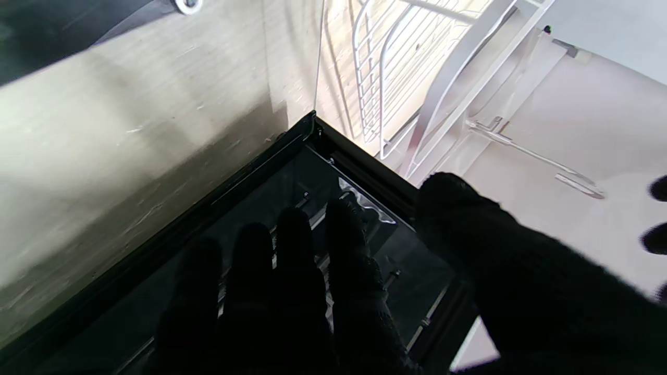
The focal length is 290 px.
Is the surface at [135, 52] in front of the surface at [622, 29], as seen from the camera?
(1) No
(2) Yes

(2)

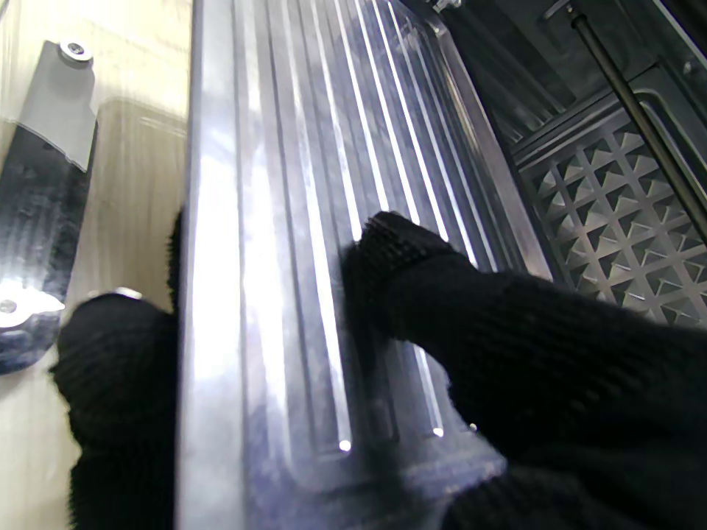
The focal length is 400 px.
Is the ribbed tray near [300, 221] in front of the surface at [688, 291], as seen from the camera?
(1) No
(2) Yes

(2)

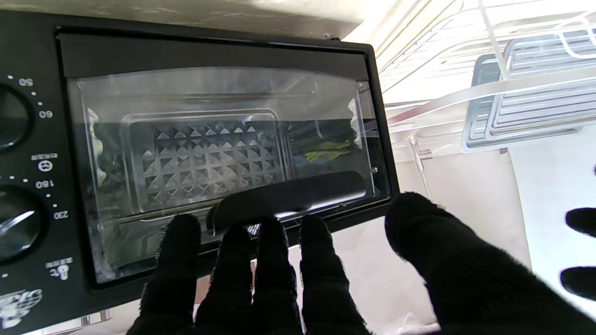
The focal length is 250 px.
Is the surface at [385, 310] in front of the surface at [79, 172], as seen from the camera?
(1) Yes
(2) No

(2)

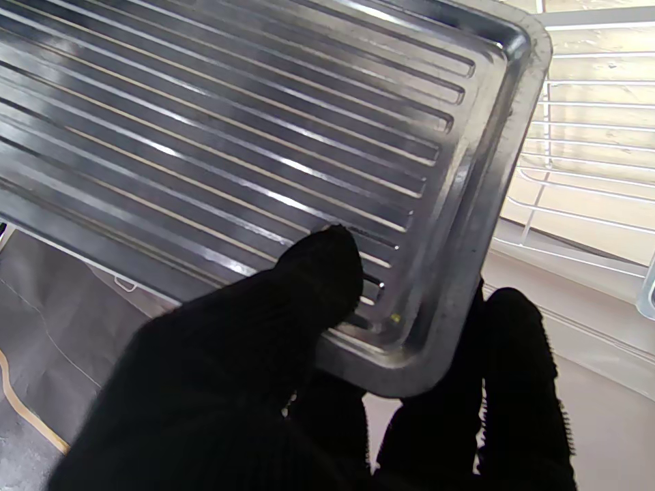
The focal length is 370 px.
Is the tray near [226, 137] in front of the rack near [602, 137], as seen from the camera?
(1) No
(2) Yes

(2)

